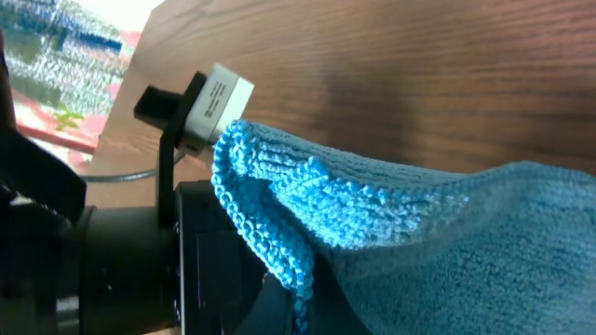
Q: Checking: how far is the cloth located at (391, 223) from the spot at pixel (363, 194)?
[1] 0.5 inches [2] 2.1 inches [3] 1.0 inches
A: [1]
Q: Work out how far the cloth located at (391, 223) is from the camera's viewpoint.
[1] 3.3 inches [2] 2.3 inches [3] 1.5 inches
A: [1]
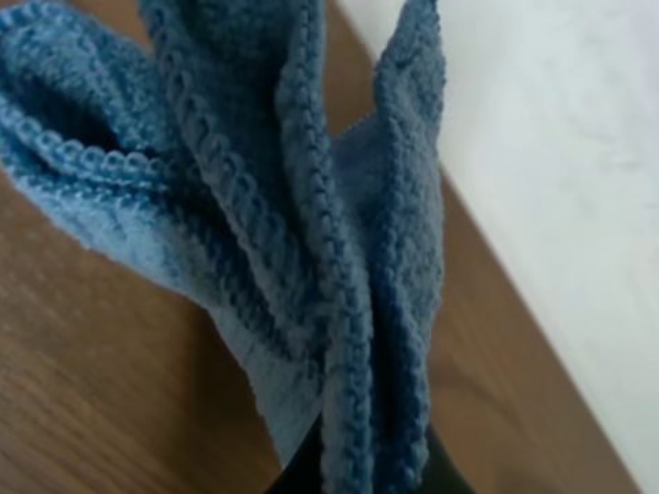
Q: Checking: how far is the spot at pixel (345, 255) from the cloth located at (271, 233)?
A: 0.6 inches
Q: Work out how far the cloth located at (271, 233) is from the camera's viewpoint.
[1] 1.8 inches [2] 3.2 inches
A: [2]
